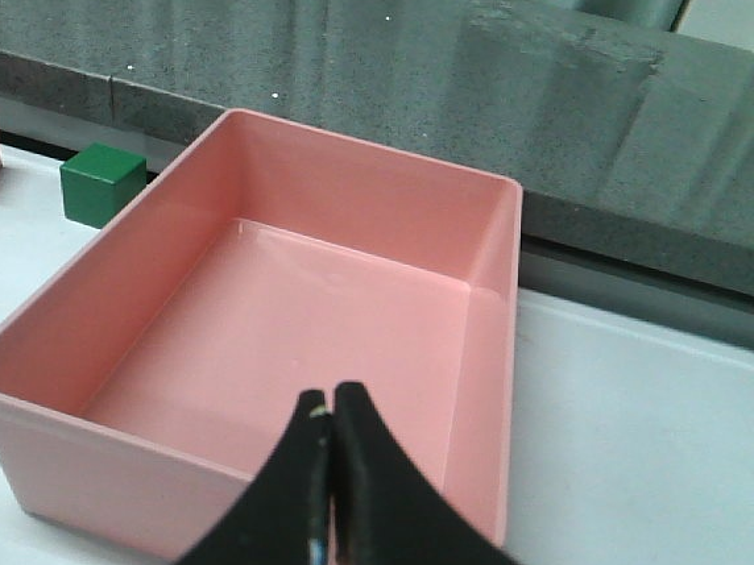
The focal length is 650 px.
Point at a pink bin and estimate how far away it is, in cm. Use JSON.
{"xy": [295, 257], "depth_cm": 53.6}
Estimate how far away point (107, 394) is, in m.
0.396
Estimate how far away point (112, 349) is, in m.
0.403
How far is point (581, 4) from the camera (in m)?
1.026
